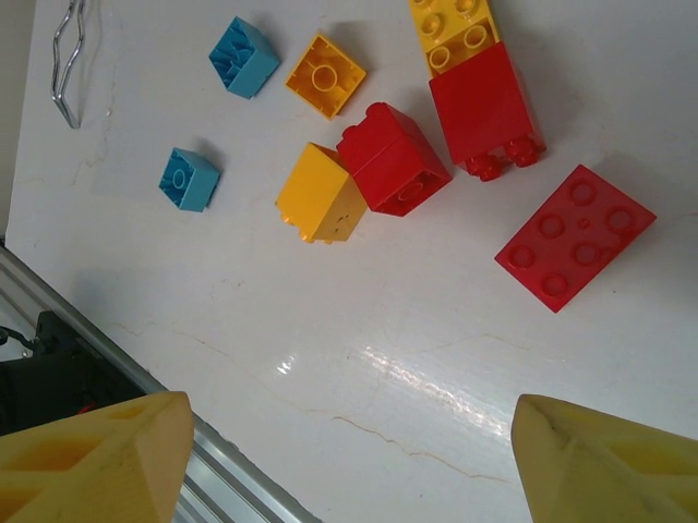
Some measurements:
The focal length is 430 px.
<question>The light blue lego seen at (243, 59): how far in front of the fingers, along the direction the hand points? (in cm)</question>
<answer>22.3</answer>
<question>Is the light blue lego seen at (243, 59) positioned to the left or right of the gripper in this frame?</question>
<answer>left</answer>
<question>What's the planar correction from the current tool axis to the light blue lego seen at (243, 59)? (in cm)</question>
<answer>6.8 left and 6.6 up</answer>
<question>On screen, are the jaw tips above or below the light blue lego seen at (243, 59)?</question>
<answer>below</answer>
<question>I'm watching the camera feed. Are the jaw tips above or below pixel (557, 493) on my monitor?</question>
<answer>above</answer>
